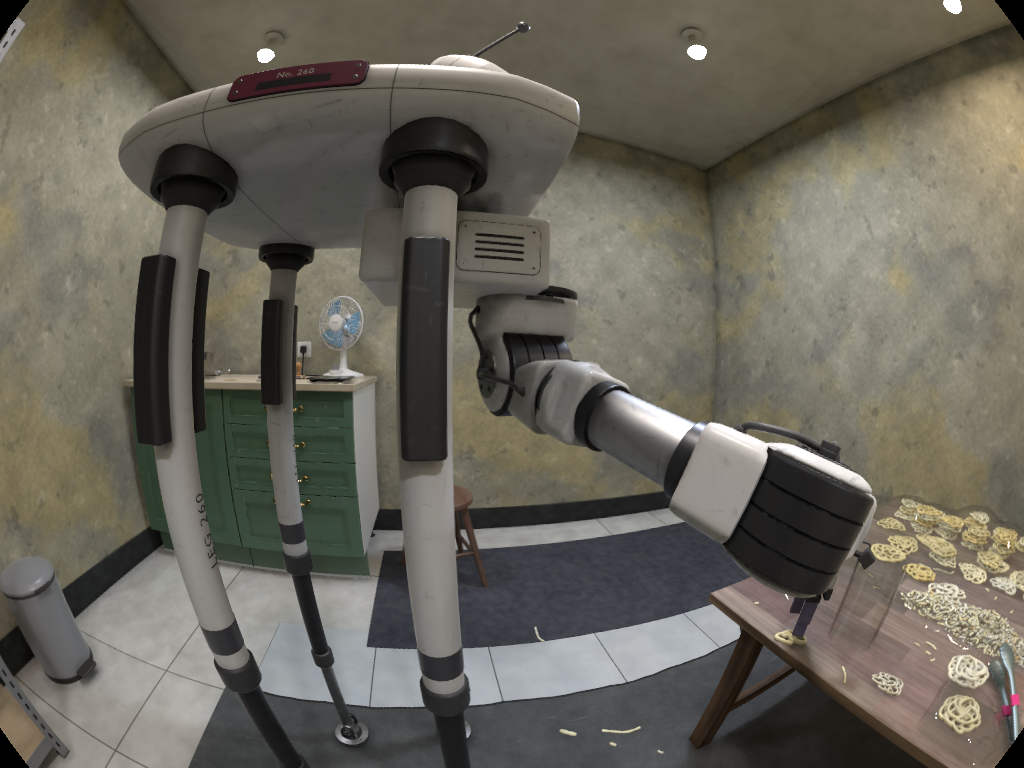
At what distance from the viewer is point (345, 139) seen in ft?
0.831

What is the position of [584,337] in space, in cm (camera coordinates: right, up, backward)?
(42.6, 27.3, -214.7)

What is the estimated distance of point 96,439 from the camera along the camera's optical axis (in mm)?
863

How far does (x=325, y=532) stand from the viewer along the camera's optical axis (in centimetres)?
135.6

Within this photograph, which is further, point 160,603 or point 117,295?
point 117,295

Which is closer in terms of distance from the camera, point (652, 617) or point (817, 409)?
point (652, 617)

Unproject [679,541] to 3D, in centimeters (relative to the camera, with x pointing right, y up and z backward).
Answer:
(96.6, -90.9, -186.4)

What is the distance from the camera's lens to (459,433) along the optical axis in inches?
79.90

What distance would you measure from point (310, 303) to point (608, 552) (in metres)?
2.102

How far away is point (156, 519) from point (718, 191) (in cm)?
400.8

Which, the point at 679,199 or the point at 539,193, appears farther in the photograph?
the point at 679,199

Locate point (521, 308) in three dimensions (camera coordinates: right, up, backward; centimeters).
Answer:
(1.1, 8.8, -42.9)

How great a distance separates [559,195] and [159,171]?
218.0 centimetres

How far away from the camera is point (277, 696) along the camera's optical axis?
67.2 cm

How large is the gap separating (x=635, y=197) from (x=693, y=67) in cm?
100.1

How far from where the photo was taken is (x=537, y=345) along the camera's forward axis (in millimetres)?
445

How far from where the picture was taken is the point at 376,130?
25.0cm

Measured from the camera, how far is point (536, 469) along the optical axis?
2.141 m

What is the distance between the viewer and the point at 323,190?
331mm

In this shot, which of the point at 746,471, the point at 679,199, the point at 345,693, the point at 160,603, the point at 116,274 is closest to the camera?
the point at 746,471

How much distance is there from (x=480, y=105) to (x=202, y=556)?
49.6 centimetres

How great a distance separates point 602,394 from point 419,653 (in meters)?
0.324

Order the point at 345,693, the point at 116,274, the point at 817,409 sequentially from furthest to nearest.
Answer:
the point at 817,409 > the point at 116,274 > the point at 345,693
